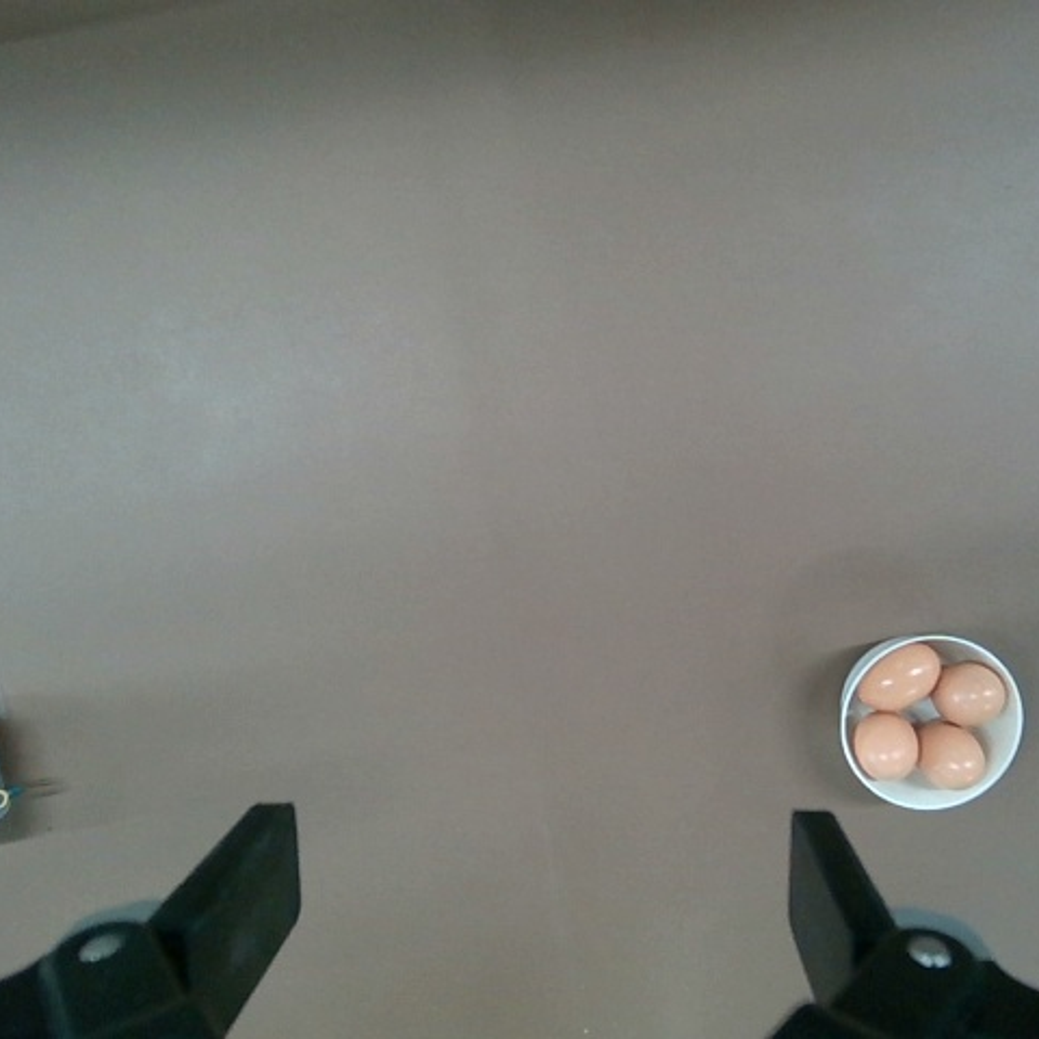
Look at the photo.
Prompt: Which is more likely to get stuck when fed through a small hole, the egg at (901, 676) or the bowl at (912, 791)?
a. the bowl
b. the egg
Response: a.

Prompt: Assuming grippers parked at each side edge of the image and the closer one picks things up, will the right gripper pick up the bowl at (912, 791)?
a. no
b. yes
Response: b.

